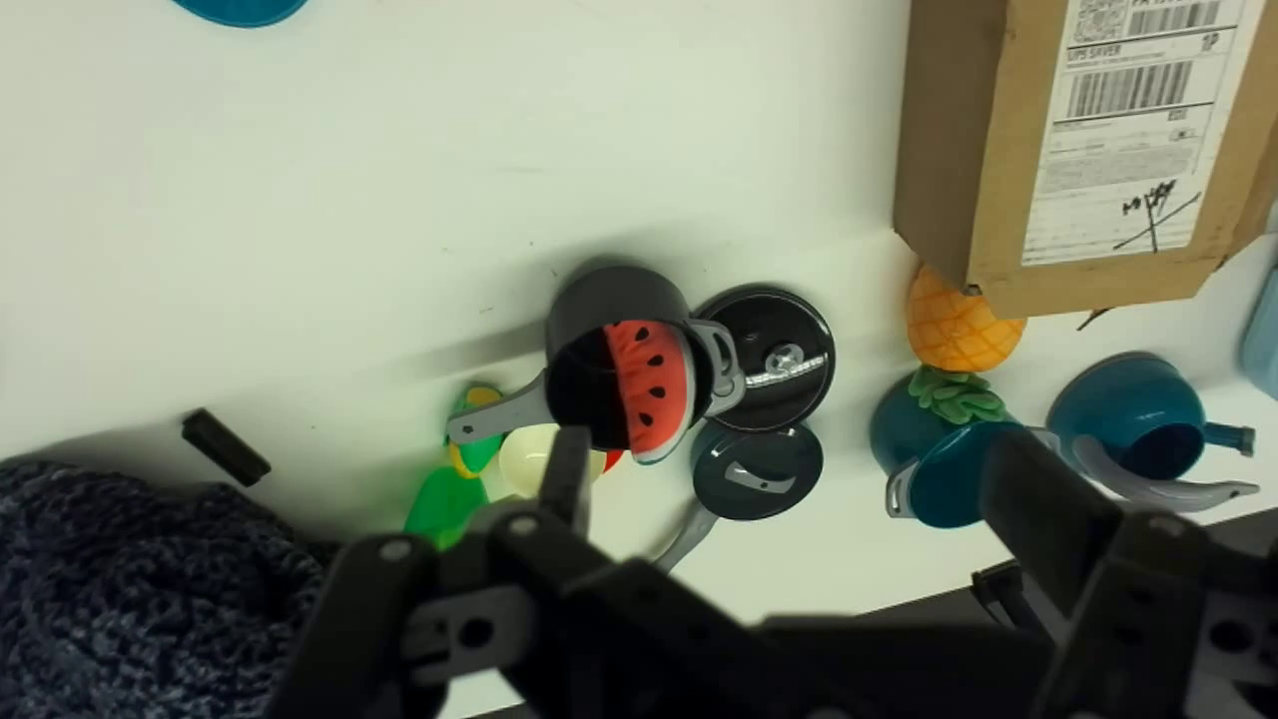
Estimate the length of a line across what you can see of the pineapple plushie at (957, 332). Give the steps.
Physical span ≈ 7.8 cm
Edge pixels: (908, 305), (1006, 359)
Span in the image = √((1006 − 908)² + (359 − 305)²) = 112 px
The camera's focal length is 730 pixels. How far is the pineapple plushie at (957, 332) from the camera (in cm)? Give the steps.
Depth = focal length × physical span ÷ span in the image = 730 × 7.8 ÷ 112 = 50.8 cm
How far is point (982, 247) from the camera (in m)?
0.44
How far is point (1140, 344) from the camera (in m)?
0.66
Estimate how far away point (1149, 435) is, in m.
0.65
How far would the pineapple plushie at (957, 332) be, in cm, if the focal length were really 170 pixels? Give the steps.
Depth = focal length × physical span ÷ span in the image = 170 × 7.8 ÷ 112 = 11.8 cm
